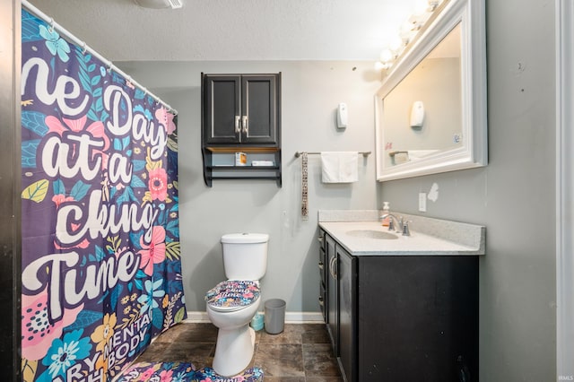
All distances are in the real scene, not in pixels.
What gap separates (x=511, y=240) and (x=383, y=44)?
65.0 inches

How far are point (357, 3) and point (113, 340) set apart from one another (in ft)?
8.15

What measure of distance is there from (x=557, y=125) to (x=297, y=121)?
1.55 m

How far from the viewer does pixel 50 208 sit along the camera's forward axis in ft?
3.11

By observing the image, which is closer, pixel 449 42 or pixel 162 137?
pixel 449 42

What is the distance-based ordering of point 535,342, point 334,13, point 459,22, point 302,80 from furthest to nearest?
point 302,80 > point 334,13 > point 459,22 > point 535,342

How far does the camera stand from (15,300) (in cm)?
67

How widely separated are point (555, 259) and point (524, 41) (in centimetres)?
74

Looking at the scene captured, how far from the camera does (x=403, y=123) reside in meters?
1.54

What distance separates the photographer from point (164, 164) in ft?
5.65

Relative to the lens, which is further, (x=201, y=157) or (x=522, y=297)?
(x=201, y=157)

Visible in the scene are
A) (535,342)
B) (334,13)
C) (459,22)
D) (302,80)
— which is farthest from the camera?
(302,80)

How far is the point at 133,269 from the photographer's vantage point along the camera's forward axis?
1405mm

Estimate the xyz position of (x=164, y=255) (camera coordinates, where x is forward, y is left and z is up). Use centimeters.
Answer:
(170, 93, -49)

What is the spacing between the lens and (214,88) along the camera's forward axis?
175cm

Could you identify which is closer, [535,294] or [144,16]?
[535,294]

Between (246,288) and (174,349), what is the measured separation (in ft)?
2.32

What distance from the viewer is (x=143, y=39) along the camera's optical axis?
5.72 ft

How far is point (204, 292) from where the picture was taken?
1.97m

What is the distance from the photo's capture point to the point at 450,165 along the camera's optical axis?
3.49 feet

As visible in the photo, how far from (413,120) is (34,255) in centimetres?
202

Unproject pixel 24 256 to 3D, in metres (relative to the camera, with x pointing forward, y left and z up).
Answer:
(0.87, 1.02, -0.25)

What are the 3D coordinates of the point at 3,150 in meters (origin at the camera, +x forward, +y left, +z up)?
(0.64, 0.81, 0.12)
